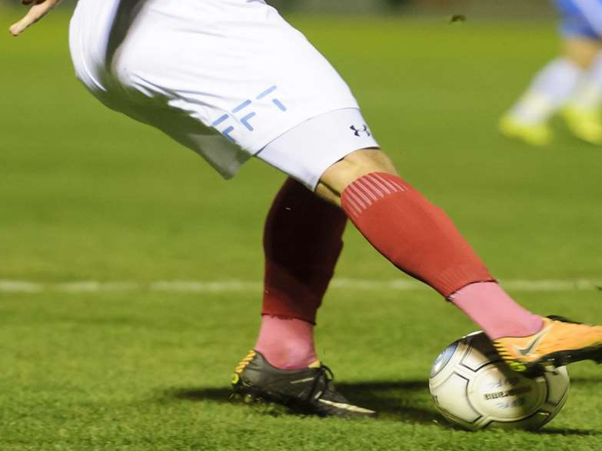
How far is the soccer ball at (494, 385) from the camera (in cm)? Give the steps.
Opposite edges: (427, 381), (569, 381)
Real size ≈ 36.2 cm
Size in pixels = 569 − 427 = 142 px
Focal length ≈ 3530 px
Depth = focal length × real size / size in pixels = 3530 × 36.2 / 142 = 899.9 cm
